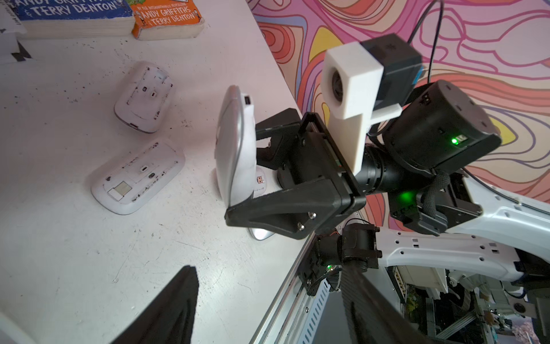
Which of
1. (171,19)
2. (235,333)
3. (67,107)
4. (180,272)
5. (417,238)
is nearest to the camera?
(180,272)

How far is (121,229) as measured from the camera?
0.234 metres

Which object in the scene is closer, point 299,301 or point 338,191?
point 338,191

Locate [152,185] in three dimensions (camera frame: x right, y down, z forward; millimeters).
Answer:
(-159, 20, 249)

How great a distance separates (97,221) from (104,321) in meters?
0.099

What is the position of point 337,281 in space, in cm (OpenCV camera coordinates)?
(15.6, 26.9, 48.9)

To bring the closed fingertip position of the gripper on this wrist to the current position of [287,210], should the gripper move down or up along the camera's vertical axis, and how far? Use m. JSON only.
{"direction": "up", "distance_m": 0.022}

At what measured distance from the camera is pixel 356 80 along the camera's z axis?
10.6cm

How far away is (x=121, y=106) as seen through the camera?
0.251 metres

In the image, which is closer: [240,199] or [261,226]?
[240,199]

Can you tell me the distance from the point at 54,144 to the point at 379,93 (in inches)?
12.77

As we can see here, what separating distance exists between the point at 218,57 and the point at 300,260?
1.527 ft

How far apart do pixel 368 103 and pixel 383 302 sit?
0.323ft

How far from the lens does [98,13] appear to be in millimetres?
252

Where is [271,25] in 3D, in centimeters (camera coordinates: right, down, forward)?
(-1.3, -44.6, 63.6)

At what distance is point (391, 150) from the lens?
0.200m

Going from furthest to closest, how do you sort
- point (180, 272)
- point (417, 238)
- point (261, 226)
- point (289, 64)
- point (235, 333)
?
point (289, 64)
point (417, 238)
point (235, 333)
point (261, 226)
point (180, 272)

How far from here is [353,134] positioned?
0.142 m

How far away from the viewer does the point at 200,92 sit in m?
0.371

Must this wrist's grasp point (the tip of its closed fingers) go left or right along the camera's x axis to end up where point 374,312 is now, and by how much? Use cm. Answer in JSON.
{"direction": "right", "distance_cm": 3.5}

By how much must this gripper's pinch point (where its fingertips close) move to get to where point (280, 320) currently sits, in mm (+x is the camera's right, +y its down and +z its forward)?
(7, 213, 262)

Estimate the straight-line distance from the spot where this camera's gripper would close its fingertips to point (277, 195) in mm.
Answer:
55

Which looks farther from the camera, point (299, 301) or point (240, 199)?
point (299, 301)

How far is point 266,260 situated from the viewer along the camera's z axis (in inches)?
14.70

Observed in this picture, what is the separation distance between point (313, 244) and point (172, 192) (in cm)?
33.9

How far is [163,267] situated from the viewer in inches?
9.98

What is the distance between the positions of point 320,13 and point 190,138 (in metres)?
0.509
